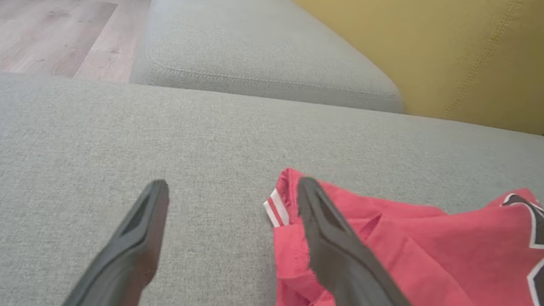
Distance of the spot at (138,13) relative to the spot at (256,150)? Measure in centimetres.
204.4 cm

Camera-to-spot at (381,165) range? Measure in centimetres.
33.8 cm

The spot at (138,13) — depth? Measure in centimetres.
196.6 cm

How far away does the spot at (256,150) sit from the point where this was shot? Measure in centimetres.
31.1 cm

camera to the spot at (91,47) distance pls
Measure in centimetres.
138.2 cm

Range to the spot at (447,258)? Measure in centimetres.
18.5 cm

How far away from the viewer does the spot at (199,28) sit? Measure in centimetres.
67.6 cm

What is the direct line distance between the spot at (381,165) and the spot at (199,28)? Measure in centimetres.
50.7 cm

